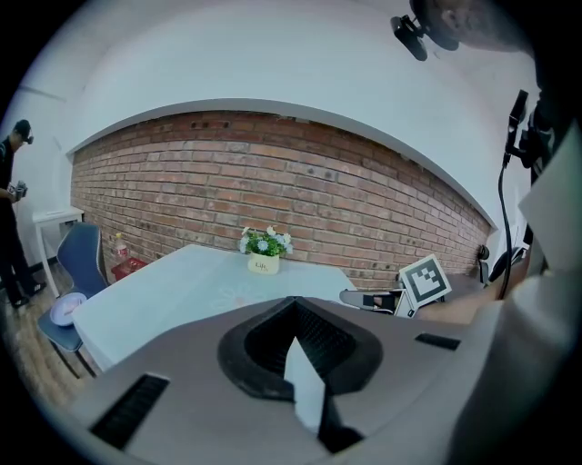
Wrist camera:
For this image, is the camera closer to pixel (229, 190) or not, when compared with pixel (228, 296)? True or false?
false
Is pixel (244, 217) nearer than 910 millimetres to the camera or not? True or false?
true
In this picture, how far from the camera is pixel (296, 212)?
~625 millimetres
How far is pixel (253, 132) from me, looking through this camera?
~542 millimetres
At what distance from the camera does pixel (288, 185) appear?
~602 millimetres
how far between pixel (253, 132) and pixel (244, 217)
~406 millimetres
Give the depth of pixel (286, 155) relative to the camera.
~574 millimetres
